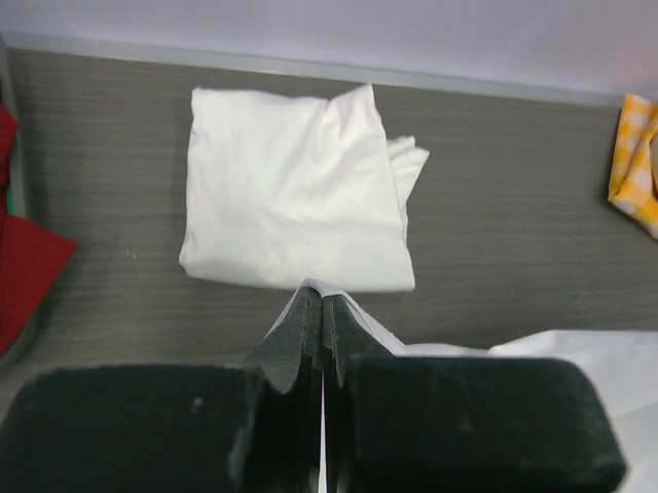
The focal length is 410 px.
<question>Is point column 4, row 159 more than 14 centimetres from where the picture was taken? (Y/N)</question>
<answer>Y</answer>
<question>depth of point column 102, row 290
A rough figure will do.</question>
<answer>about 36 centimetres</answer>
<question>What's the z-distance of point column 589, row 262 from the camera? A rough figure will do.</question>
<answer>about 48 centimetres</answer>
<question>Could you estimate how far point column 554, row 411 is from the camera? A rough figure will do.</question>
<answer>about 3 centimetres</answer>
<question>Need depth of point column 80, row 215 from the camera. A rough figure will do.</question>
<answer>about 38 centimetres</answer>
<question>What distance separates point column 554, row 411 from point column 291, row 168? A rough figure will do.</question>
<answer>about 39 centimetres</answer>
